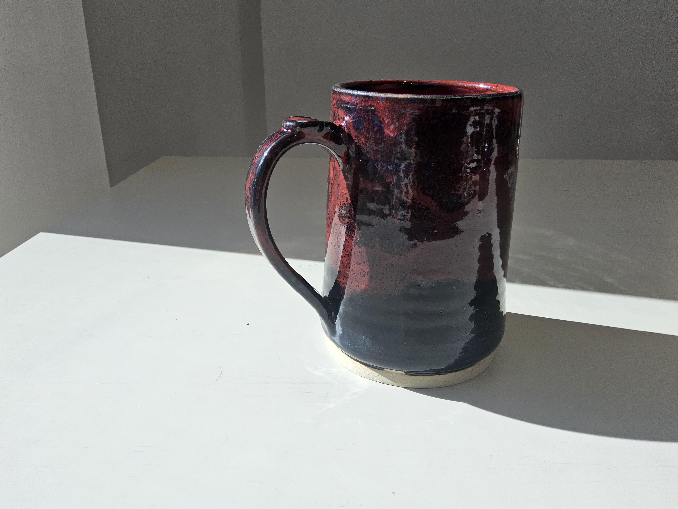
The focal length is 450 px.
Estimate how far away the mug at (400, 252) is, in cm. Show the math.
Edge pixels: (384, 79), (384, 382)
Physical span ≈ 13.9 cm
Span in pixels = 382 - 79 = 303 px
Depth = focal length * physical span / span in pixels = 450 * 13.9 / 303 = 20.6 cm
